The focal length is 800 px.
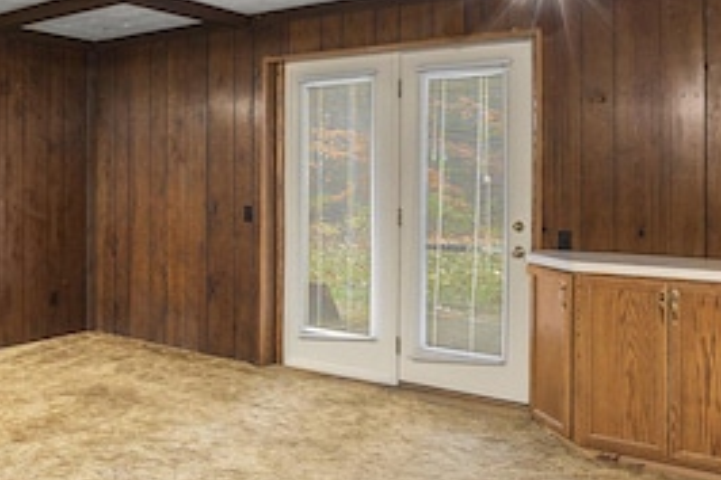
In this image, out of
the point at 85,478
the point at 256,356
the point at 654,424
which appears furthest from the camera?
the point at 256,356

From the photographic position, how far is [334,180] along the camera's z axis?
17.7ft

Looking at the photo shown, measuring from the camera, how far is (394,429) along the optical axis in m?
4.39

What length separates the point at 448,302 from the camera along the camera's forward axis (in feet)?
16.6

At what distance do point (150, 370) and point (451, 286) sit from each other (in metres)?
2.04

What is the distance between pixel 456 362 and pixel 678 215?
1.41m

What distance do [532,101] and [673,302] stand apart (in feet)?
4.49

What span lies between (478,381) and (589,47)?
194 cm

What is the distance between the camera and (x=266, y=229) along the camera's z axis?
558cm

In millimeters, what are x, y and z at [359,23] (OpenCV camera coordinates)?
(-34, -1364, 5125)

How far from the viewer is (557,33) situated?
469 centimetres

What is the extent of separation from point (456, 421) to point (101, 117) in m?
3.68

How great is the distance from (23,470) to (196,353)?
98.6 inches

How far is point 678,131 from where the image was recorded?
14.6 ft

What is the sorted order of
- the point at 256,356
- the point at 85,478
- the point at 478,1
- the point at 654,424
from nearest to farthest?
the point at 85,478, the point at 654,424, the point at 478,1, the point at 256,356

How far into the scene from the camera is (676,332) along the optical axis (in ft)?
13.0

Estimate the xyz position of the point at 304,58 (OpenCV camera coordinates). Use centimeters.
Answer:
(-39, -121, 535)

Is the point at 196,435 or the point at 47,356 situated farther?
the point at 47,356

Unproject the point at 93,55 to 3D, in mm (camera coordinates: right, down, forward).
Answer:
(-2206, -1534, 6322)

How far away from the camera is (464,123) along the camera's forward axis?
498cm

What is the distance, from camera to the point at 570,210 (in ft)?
15.5

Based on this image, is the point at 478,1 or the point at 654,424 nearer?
the point at 654,424

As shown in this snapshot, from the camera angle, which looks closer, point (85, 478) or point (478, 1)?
point (85, 478)
